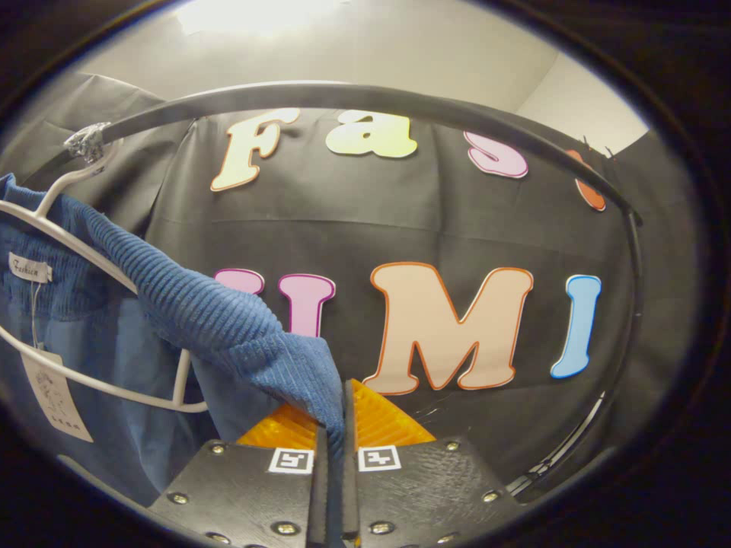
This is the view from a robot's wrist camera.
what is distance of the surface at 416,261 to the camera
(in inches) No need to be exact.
around 19 in
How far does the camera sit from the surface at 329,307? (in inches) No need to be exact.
around 18 in
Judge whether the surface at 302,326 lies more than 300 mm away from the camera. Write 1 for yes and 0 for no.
1
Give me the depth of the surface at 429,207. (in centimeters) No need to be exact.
around 51 cm
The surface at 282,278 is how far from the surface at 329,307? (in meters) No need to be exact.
around 0.12 m
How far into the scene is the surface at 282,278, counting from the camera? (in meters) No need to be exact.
around 0.48 m
